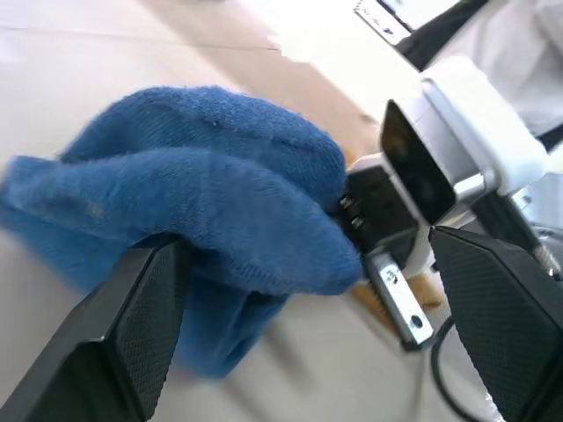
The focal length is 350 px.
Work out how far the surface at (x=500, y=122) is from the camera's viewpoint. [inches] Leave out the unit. 4.5
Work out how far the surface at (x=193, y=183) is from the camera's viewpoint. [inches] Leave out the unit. 3.4
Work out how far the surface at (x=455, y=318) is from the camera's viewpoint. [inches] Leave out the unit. 3.5
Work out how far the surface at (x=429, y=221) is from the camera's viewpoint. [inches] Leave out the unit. 5.5
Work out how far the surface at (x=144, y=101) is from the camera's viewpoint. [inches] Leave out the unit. 4.1
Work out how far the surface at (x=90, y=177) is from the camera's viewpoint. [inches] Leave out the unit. 3.5
